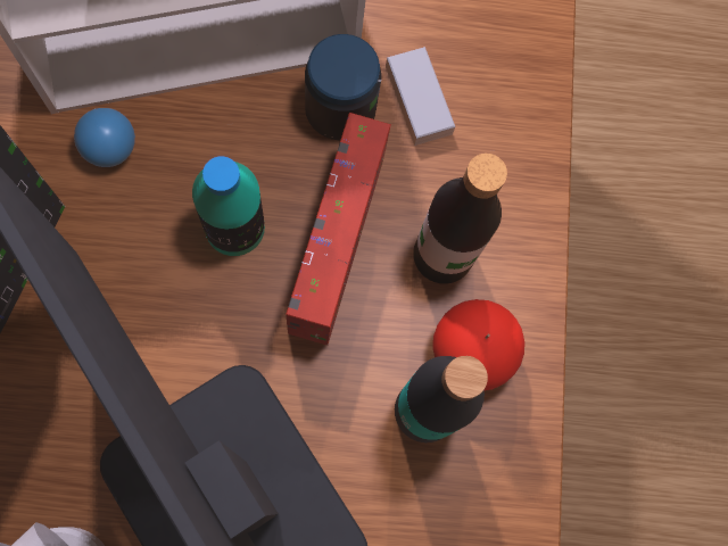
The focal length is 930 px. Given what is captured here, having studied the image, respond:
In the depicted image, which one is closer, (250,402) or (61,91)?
(250,402)

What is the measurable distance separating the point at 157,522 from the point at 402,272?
12.78 inches

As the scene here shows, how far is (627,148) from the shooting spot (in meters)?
1.917

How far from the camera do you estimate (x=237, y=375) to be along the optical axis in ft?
2.843

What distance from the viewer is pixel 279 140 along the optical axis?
937mm

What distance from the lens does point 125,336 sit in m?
0.762

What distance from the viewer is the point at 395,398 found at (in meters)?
0.880

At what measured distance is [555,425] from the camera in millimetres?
882

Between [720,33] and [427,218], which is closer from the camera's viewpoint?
[427,218]

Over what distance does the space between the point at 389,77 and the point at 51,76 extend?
34.0cm

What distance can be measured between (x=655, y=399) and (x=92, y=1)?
4.451 feet

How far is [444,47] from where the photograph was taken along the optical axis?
973 mm

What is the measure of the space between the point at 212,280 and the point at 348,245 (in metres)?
0.158

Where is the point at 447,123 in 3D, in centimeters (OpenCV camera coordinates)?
(8.3, -14.9, 92.8)

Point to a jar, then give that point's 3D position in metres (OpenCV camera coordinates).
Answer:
(340, 83), at (-0.021, -0.173, 0.851)

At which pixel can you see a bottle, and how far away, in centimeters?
(441, 397), 69.2 centimeters

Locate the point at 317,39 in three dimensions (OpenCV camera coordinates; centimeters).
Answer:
(-4.7, -24.1, 96.0)

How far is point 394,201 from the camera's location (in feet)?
3.045

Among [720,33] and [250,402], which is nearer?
[250,402]
